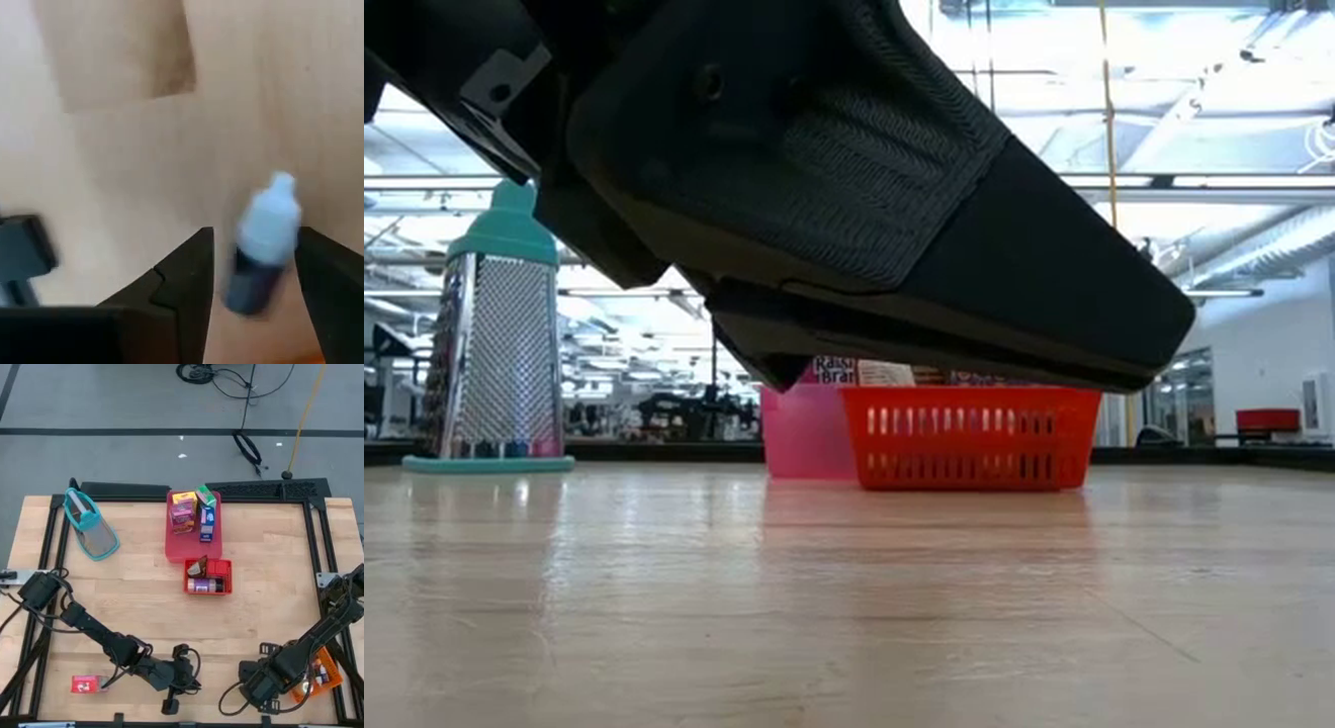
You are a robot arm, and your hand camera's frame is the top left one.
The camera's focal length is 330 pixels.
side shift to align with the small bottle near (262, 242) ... Right: 0.3 cm
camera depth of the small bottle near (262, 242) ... 10.6 cm
